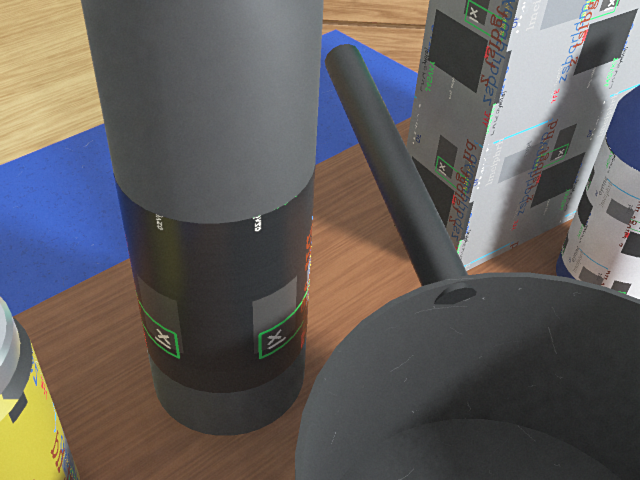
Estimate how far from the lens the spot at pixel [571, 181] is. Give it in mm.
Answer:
498 millimeters
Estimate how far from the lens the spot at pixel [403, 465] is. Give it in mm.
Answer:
377 millimeters
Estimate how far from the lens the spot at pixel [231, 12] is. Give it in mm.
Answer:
231 millimeters
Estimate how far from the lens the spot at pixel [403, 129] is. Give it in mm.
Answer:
612 millimeters
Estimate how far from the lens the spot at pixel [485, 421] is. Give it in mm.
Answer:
399 millimeters
